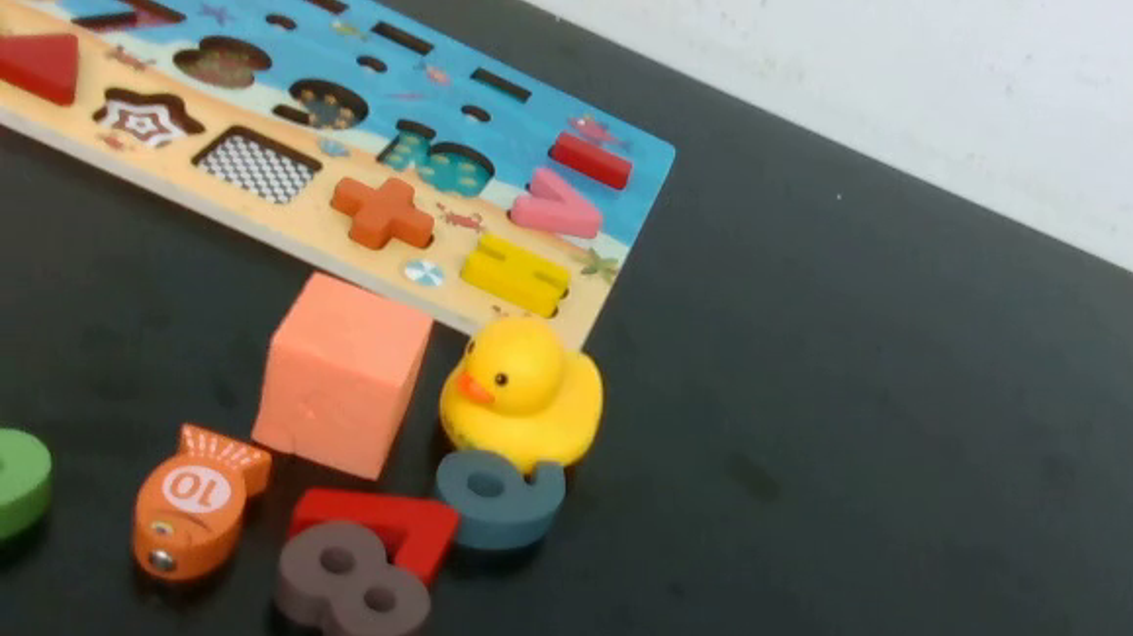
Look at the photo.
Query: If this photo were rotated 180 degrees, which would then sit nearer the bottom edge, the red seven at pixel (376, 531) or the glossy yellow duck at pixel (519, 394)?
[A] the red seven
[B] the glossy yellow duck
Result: [B] the glossy yellow duck
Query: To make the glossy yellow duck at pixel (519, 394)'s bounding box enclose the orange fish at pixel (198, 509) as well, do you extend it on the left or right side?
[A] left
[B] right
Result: [A] left
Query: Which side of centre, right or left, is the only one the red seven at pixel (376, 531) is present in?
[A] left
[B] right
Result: [A] left
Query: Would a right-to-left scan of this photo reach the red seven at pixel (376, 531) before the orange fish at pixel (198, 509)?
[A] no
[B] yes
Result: [B] yes
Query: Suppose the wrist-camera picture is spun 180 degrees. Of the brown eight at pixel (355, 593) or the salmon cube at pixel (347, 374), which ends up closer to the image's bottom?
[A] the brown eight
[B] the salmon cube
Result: [B] the salmon cube
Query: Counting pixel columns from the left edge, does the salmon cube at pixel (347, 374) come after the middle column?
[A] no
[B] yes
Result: [A] no
